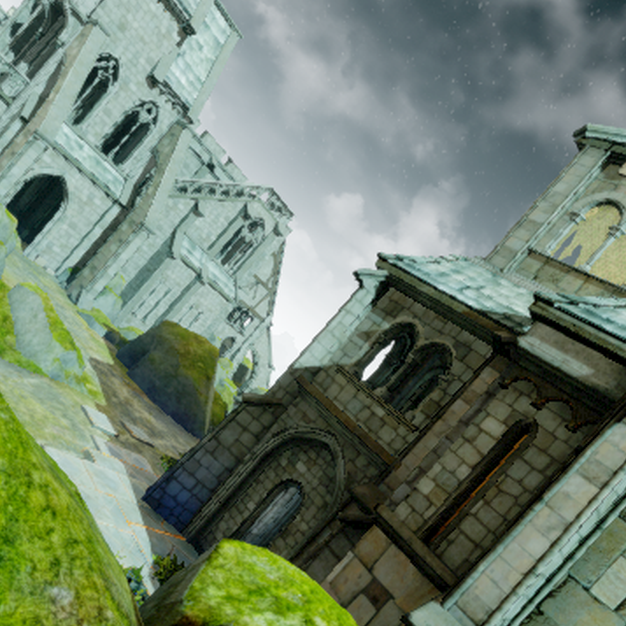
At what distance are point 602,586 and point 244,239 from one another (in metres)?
39.3

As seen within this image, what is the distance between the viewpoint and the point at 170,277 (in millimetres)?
37529

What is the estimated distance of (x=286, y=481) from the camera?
515 inches

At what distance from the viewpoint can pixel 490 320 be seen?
39.8 feet

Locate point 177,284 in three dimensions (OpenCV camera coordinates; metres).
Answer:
(-9.50, -1.87, 38.14)

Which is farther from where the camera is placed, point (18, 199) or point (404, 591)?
point (18, 199)

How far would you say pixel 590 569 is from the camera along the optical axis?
7618 mm

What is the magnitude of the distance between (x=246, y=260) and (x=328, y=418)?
30.1 meters

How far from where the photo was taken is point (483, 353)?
40.0ft

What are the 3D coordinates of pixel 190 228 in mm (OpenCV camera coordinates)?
(-8563, -5667, 37987)

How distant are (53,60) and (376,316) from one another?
78.2 feet

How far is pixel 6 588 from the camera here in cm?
170

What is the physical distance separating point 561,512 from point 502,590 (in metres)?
1.24

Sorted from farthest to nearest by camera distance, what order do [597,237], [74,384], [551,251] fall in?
[74,384]
[597,237]
[551,251]

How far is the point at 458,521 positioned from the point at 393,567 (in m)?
1.23

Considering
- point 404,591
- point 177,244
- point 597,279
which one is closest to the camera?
point 404,591

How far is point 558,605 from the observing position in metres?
7.55

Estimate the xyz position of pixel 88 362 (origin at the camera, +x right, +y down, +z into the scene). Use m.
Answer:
(-9.15, 2.01, 21.77)

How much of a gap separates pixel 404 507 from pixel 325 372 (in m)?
5.08

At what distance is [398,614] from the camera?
830cm

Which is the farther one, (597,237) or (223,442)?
(597,237)

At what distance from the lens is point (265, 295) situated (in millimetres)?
49505

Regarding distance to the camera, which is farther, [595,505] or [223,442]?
[223,442]
